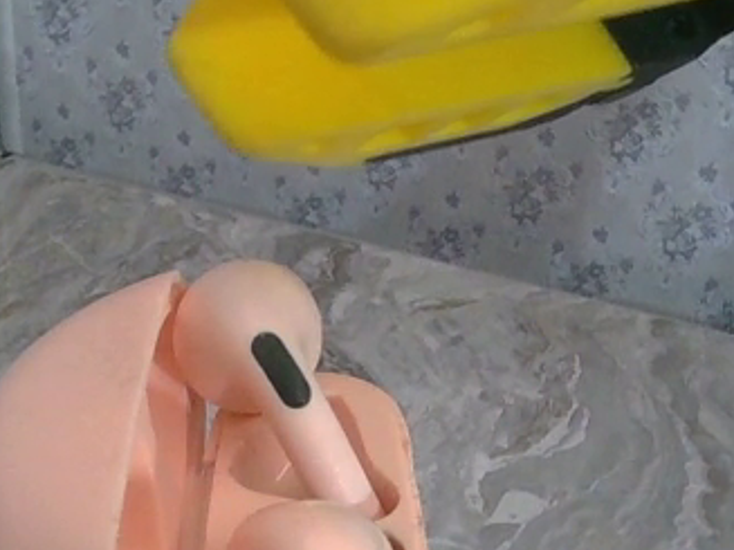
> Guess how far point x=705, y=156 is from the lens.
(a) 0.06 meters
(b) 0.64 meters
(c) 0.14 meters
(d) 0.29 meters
(b) 0.64 meters
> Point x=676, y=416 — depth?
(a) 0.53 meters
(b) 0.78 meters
(a) 0.53 meters
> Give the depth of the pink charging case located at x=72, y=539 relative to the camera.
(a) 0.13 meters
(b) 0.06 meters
(b) 0.06 meters
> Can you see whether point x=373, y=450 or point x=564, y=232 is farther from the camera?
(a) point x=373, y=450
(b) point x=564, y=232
(b) point x=564, y=232
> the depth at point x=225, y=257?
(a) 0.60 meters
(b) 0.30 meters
(a) 0.60 meters
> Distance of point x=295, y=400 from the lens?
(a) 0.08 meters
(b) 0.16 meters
(a) 0.08 meters
